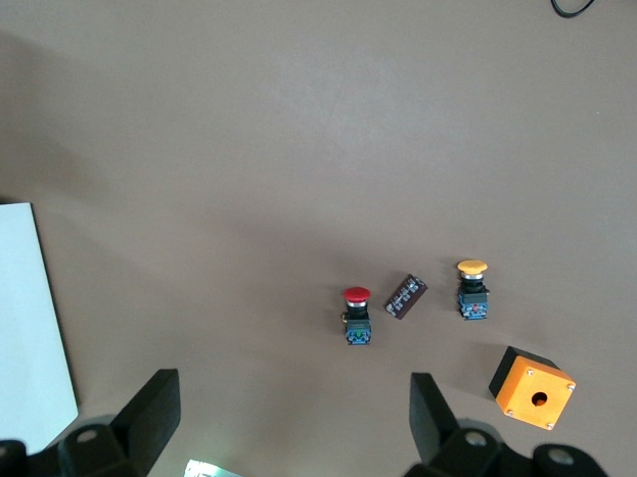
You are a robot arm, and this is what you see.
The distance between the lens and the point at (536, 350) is 57.9 cm.
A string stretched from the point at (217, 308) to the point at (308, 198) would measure 21.9 cm.
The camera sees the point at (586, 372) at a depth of 57.9 cm.
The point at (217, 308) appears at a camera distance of 60.2 cm.
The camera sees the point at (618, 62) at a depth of 50.0 cm.
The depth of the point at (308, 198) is 56.2 cm.
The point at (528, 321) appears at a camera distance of 57.2 cm.
